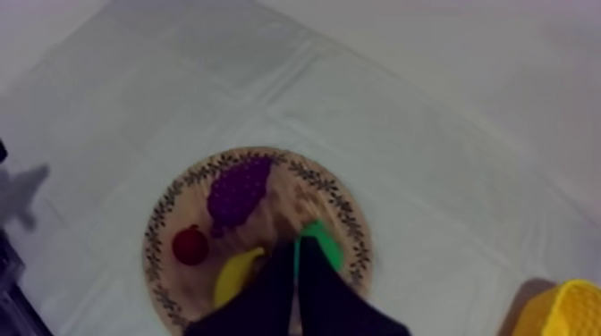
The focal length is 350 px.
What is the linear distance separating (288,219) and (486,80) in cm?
38.5

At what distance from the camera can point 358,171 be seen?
0.51 meters

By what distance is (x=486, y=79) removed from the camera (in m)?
0.50

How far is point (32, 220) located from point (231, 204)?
359mm

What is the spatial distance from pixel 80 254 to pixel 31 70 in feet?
1.51

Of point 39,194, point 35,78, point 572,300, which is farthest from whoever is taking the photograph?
point 35,78

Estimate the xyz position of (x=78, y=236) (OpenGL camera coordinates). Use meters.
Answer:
(-0.349, -0.101, -0.432)

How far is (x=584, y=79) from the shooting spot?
1.270 ft

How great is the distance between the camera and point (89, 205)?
45.4cm

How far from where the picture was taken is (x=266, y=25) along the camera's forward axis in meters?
0.63

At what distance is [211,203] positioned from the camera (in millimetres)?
422

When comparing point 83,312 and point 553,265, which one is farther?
point 553,265

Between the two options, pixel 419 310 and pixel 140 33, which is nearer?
pixel 419 310

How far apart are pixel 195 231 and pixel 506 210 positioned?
46.9 cm

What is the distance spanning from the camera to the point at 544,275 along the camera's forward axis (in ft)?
1.48

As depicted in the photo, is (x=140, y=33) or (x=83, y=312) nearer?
(x=83, y=312)

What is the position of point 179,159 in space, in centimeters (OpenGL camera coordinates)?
(-19.8, 1.5, -50.1)

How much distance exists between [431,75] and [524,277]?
37.2cm

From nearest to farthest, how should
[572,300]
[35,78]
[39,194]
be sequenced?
[572,300] → [39,194] → [35,78]

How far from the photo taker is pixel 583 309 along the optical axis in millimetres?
377

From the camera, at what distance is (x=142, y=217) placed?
45.6 cm

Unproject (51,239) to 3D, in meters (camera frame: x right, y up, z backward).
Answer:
(-0.402, -0.110, -0.423)

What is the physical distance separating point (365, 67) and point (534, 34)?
299 mm
